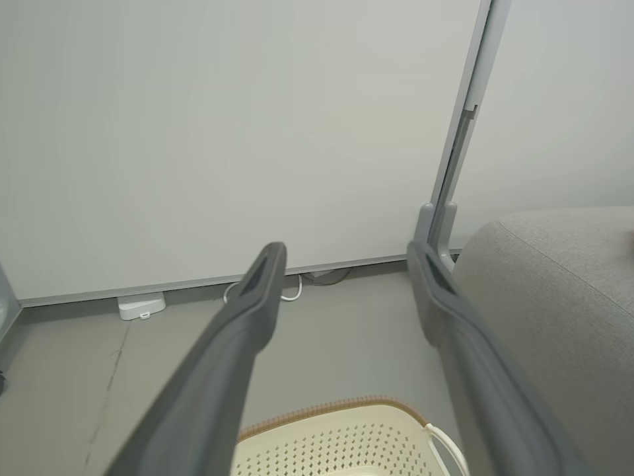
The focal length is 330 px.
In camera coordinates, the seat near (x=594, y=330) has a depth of 37cm.
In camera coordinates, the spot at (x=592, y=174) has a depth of 96cm.
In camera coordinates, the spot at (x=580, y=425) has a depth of 38cm.
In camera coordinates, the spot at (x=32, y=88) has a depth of 53cm.
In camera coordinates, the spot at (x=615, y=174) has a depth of 99cm.
